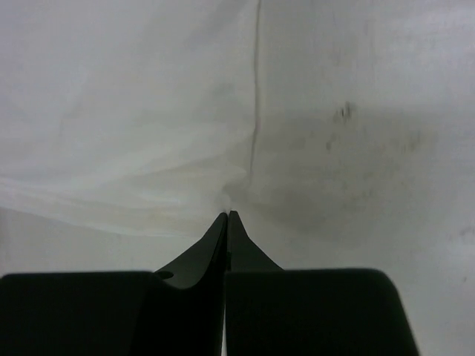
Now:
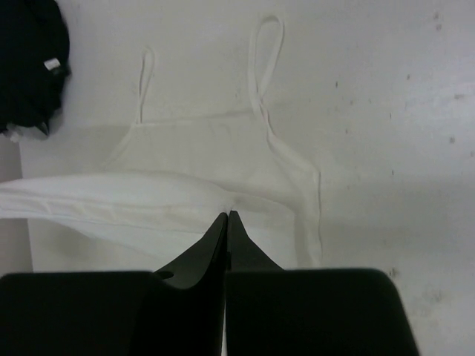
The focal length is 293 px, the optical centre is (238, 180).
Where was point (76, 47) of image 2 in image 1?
out of view
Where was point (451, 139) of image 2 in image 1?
out of view
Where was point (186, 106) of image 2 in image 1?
out of view
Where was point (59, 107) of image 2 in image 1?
out of view
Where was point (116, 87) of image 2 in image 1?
out of view
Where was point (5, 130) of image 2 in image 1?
out of view
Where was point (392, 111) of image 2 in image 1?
out of view
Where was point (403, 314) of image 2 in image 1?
on the gripper
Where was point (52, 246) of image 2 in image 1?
out of view
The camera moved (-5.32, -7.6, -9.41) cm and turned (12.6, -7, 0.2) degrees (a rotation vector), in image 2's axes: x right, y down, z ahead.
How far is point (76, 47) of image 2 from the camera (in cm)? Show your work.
Match in image 1: out of view, so can't triangulate
Depth ≈ 47.1 cm
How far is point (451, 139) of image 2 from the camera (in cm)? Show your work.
Match in image 1: out of view, so can't triangulate
Depth ≈ 20.3 cm
